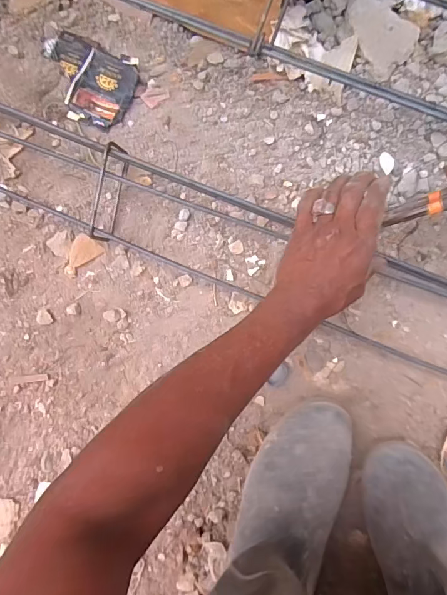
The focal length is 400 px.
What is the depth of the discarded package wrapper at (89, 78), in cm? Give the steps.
Edges: (42, 50), (136, 90)
Actual size ~ 14.5 cm
Apparent size = sqrt((136 - 42)**2 + (90 - 50)**2) = 102 px
Distance from the camera = focal length * actual size / apparent size = 400 * 14.5 / 102 = 56.9 cm
